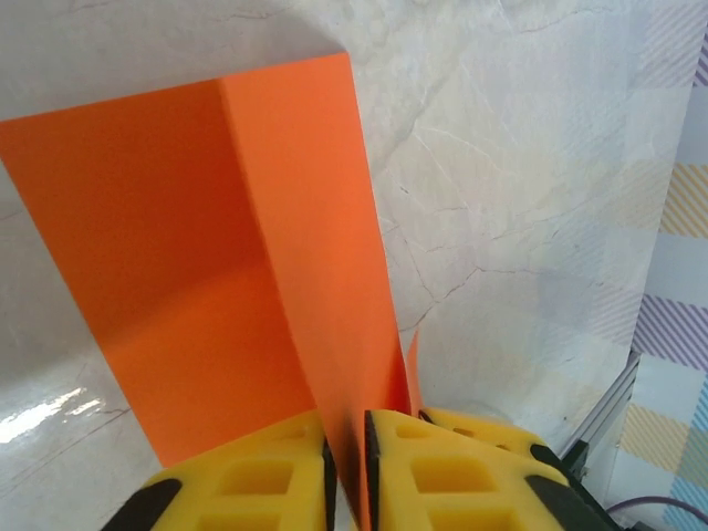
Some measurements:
Between point (211, 143) and point (615, 190), how much farther out is the latter, in centimeters? Leave out the unit.
25.3

Which is nearer to us in this shot, point (91, 65) or point (100, 439)?
point (91, 65)

If I'm looking through this camera, how far away is the paper @ (199, 254), in centimeters? Leave out the unit.
10.6

If I drew a straight line from the paper @ (199, 254) to point (615, 190), how long would it be, in centimeters? Leave out the unit.
35.8

Which sits closer to the camera, point (423, 423) or point (604, 448), in this frame?
point (423, 423)

How far from the camera would you say point (267, 382) is, in centimeters? Leave out the unit.
12.6

